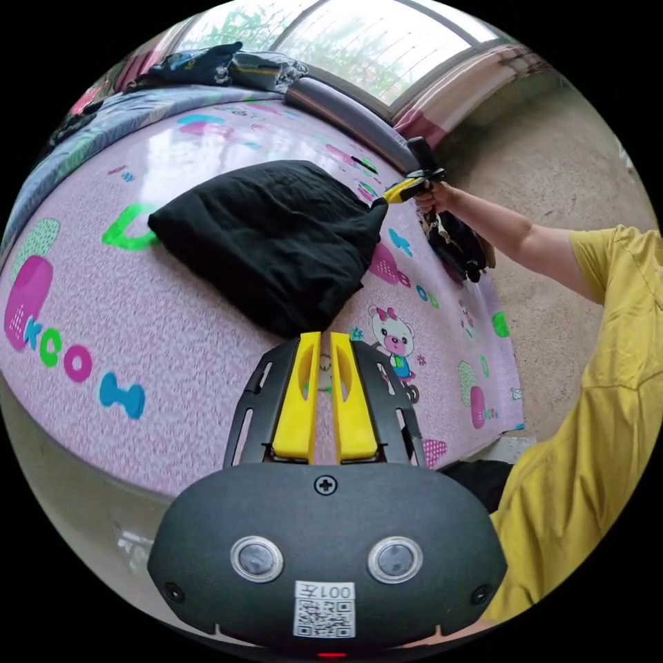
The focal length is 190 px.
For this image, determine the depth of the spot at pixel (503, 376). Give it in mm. 648 mm
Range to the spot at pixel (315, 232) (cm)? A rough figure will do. 25 cm
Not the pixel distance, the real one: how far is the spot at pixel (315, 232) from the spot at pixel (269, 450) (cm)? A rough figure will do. 26 cm
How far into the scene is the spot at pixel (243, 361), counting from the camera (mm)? 179 mm
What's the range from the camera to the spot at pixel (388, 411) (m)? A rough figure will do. 0.08 m
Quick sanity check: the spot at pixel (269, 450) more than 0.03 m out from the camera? Yes
